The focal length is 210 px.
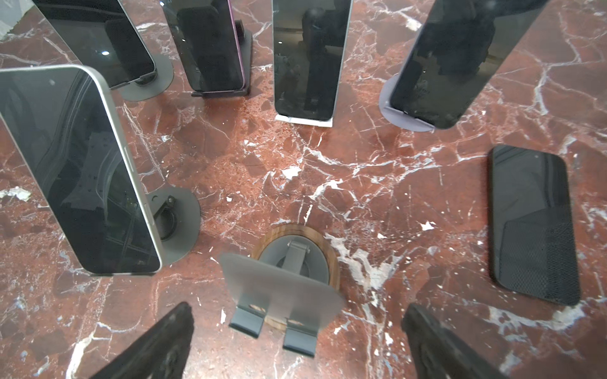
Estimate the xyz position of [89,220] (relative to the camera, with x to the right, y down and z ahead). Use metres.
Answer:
(-0.159, 0.021, 0.165)

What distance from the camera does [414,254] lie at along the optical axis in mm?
218

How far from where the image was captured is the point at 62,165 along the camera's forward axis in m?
0.149

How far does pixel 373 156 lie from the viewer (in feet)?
0.842

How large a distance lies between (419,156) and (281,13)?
20.5 cm

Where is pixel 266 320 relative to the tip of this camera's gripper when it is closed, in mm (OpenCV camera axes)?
(-26, 64, 108)

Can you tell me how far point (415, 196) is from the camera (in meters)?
0.238

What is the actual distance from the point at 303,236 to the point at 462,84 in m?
0.204

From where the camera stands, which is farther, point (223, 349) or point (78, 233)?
point (223, 349)

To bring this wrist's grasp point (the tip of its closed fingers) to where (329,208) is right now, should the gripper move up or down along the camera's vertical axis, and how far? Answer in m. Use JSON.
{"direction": "up", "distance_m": 0.032}

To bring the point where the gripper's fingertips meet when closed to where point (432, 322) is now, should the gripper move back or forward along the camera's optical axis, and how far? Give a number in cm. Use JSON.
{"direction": "back", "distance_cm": 1.7}

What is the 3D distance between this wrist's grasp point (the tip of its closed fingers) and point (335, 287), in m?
0.121

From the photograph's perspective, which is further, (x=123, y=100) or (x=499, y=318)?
(x=123, y=100)

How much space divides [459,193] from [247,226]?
0.237 metres

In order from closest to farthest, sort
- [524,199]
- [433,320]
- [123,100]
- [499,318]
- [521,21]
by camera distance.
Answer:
[433,320]
[521,21]
[499,318]
[524,199]
[123,100]

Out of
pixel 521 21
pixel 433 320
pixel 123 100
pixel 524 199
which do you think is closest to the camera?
pixel 433 320

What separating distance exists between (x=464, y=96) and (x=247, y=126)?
23.8 cm

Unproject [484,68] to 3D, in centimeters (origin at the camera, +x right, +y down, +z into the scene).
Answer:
(16.6, -10.1, 18.8)

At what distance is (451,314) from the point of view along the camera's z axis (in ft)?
0.653

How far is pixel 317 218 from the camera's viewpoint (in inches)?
9.27

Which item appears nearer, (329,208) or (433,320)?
(433,320)

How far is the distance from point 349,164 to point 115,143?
0.215 m

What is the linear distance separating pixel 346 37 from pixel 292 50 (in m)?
0.052

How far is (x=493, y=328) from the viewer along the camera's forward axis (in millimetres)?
194

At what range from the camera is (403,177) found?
246 millimetres

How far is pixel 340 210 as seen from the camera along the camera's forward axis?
0.777ft

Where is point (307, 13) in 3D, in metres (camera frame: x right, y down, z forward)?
(0.011, -0.149, 0.192)
